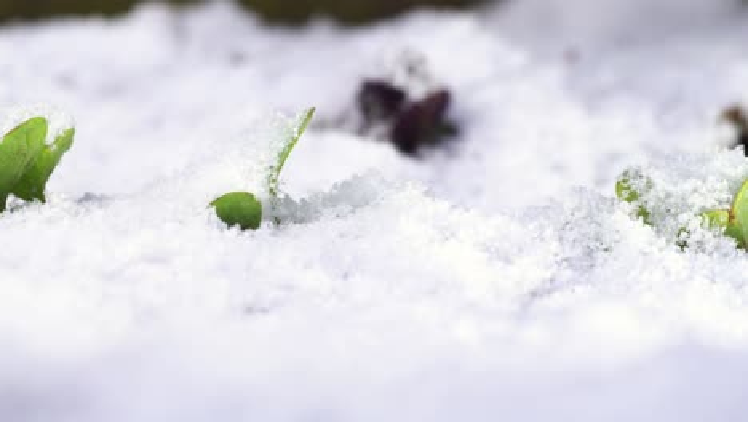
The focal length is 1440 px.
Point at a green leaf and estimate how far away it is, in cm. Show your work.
Location: (288, 149)
Edge pixels: (267, 191), (312, 107)
Size in pixels = √((312 - 267)² + (191 - 107)²) = 95 px
True size ≈ 1.8 cm
Distance from the camera = focal length × true size / size in pixels = 1440 × 1.8 / 95 = 27.3 cm
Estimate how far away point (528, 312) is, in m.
0.248
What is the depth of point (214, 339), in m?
0.230
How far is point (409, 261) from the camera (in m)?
0.260
